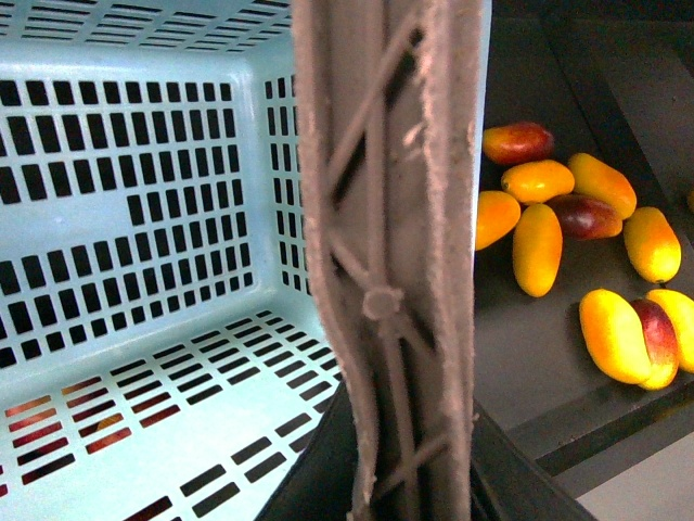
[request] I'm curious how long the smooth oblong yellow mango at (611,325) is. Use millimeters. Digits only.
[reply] 120
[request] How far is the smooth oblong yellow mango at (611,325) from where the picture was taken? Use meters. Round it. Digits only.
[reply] 0.53
